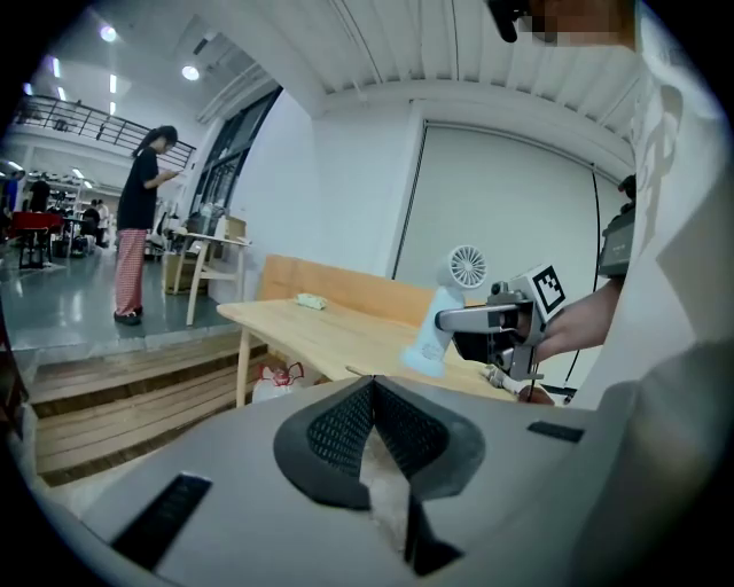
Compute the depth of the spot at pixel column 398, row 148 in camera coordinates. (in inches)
Around 45.4 inches.
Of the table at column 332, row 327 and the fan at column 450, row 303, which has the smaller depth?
The fan sits closer.
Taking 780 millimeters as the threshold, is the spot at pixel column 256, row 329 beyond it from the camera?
nope
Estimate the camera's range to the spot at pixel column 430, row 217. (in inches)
About 51.4 inches.
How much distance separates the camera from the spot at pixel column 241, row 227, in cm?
Depth: 148.0 centimeters.
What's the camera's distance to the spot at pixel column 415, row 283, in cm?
Depth: 135.9 centimeters.
